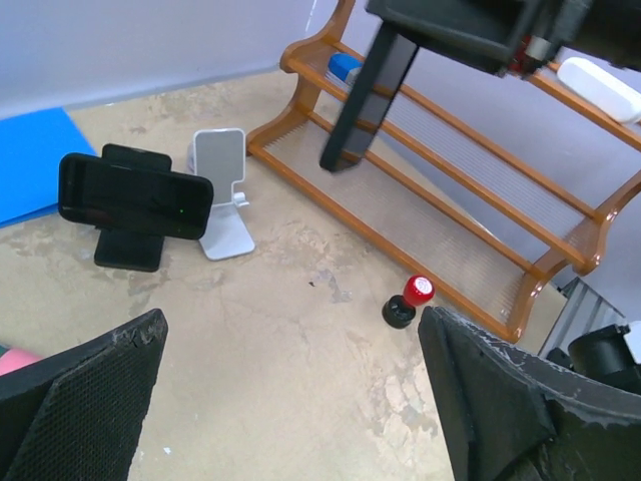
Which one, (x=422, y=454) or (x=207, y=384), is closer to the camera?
(x=207, y=384)

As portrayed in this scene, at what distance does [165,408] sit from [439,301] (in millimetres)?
390

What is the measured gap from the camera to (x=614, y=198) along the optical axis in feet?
1.891

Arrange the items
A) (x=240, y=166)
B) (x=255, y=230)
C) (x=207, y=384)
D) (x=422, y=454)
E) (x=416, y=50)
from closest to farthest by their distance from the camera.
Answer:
(x=416, y=50) → (x=207, y=384) → (x=422, y=454) → (x=240, y=166) → (x=255, y=230)

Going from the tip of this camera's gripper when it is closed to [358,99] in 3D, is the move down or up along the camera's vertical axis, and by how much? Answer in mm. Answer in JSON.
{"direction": "up", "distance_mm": 106}

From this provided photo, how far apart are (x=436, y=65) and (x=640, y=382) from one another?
582 millimetres

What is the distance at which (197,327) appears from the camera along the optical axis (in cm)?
47.1

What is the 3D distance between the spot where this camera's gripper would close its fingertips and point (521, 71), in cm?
19.2

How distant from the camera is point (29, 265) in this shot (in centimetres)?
45.2

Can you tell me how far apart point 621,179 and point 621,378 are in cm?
35.2

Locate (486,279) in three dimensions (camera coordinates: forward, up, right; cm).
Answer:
(68.0, -6.1, 26.4)

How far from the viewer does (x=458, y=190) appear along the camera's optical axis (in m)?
0.792

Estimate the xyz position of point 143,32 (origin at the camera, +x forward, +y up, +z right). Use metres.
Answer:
(0.649, 0.313, -0.267)

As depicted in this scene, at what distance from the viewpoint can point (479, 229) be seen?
73.7cm

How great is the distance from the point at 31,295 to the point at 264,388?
0.837 feet

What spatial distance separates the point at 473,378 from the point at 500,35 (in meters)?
0.168

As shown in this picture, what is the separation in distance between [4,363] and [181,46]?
560 mm

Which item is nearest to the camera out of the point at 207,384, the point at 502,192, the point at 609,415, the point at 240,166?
the point at 609,415

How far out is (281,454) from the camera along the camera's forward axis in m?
0.416

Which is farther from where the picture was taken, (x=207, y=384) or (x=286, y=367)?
(x=286, y=367)

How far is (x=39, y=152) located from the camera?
20.96 inches

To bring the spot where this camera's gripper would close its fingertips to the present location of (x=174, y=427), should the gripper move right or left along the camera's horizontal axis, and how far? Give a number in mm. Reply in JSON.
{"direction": "left", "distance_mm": 130}

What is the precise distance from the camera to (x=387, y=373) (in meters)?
0.515

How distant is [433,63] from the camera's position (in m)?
0.770

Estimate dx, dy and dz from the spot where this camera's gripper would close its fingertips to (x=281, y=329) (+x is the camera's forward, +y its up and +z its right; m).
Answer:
(0.357, -0.078, -0.039)

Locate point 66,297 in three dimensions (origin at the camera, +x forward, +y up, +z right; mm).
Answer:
(444, -59, -263)
